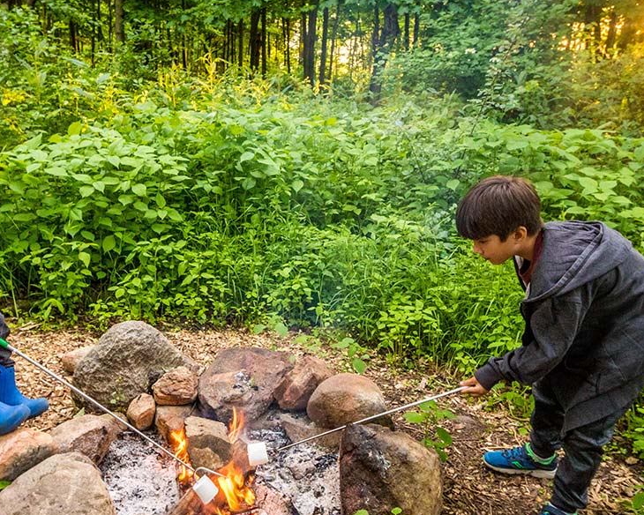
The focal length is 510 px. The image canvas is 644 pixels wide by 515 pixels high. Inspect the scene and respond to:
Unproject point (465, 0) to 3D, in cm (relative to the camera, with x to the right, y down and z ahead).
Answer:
(240, -441, 918)

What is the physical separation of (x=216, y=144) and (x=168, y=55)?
20.3 ft

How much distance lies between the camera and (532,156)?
4.07 metres

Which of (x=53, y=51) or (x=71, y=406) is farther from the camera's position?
(x=53, y=51)

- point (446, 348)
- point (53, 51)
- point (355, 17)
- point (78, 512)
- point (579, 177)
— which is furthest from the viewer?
point (355, 17)

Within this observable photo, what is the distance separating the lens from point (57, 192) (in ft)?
11.6

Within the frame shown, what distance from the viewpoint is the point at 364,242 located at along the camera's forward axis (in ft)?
12.0

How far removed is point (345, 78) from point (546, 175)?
7.57 m

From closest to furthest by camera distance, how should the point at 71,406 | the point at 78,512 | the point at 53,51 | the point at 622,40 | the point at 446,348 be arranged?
the point at 78,512 < the point at 71,406 < the point at 446,348 < the point at 53,51 < the point at 622,40

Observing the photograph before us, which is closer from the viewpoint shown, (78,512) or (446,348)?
(78,512)

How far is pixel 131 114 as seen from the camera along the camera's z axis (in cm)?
453

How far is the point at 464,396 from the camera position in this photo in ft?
9.63

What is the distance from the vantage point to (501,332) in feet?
10.2

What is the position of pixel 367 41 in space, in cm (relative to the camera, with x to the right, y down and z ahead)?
(152, -767, 1849)

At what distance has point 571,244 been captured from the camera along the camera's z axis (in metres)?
1.94

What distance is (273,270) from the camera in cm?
356

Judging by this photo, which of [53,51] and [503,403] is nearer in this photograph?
[503,403]

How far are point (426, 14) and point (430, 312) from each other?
24.2 ft

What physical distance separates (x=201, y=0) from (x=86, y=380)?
10.0 meters

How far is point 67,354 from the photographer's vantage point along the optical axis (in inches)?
111

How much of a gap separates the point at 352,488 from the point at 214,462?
607 mm

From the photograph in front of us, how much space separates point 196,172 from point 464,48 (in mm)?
5512

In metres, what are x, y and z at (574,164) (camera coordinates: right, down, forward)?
(1.79, -0.67, 3.94)
